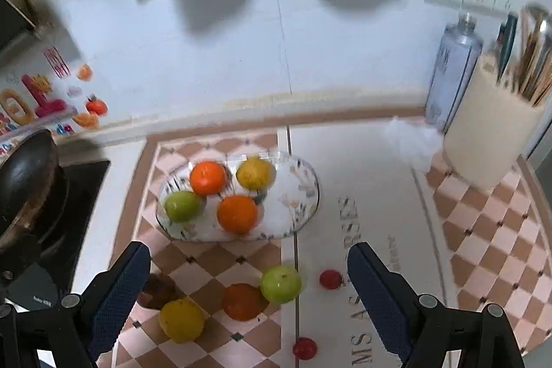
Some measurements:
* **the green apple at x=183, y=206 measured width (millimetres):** 61
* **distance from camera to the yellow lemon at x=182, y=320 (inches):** 11.8
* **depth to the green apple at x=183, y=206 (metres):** 0.415
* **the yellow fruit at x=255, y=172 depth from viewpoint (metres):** 0.420
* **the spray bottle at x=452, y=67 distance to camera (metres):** 0.343
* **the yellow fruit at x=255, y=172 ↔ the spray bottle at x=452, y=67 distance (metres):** 0.399
